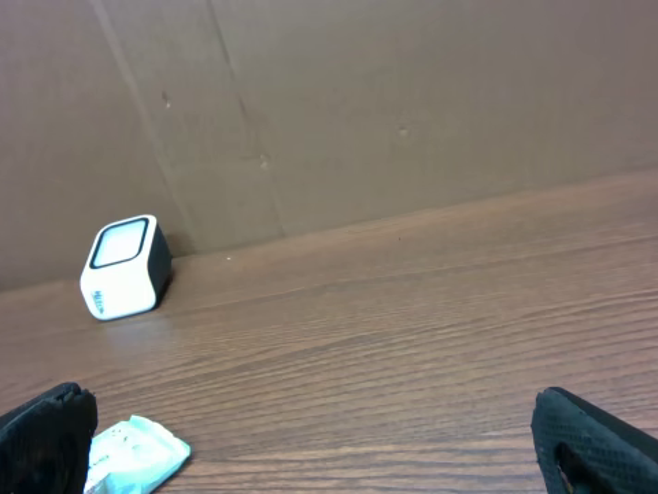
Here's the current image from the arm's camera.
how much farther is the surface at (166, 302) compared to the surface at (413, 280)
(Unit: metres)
~0.098 metres
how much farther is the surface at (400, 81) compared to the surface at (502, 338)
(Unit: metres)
~0.186 metres
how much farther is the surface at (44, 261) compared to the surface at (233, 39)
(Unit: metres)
~0.194 metres
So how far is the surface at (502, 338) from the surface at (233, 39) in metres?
~0.457 metres
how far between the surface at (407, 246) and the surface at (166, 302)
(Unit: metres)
~0.312 metres
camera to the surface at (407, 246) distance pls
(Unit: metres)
~0.540 metres
